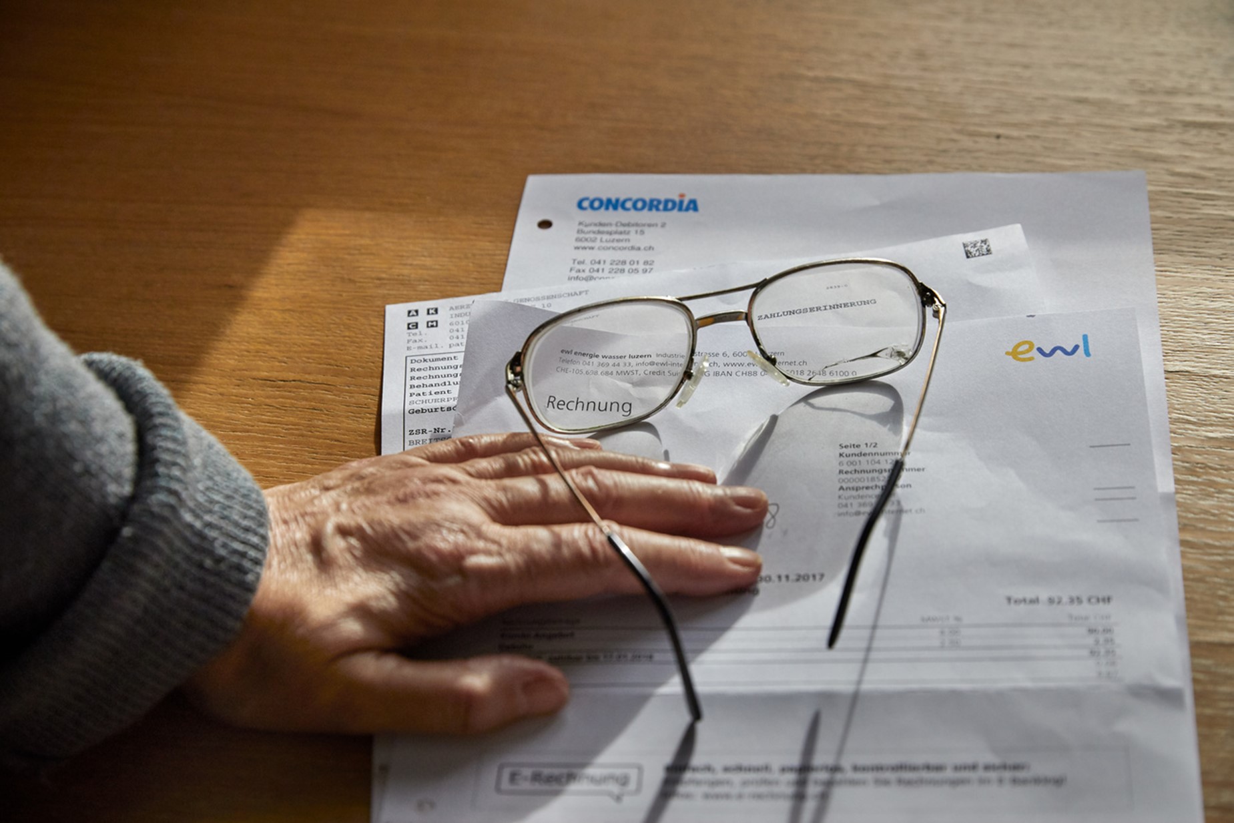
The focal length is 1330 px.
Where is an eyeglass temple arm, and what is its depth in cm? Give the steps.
Location: (620, 551)
Endpoints: (506, 368), (701, 718)
Apparent span = √((701 - 506)² + (718 - 368)²) = 401 px
Actual span ≈ 10.9 cm
Distance = focal length · actual span / apparent span = 1330 · 10.9 / 401 = 36.2 cm
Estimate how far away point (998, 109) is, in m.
0.542
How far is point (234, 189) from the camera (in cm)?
54.5
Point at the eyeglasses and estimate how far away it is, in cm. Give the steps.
Location: (661, 366)
Endpoints: (524, 422), (943, 315)
Apparent span = √((943 - 524)² + (422 - 315)²) = 432 px
Actual span ≈ 14.2 cm
Distance = focal length · actual span / apparent span = 1330 · 14.2 / 432 = 43.7 cm
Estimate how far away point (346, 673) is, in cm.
35.5
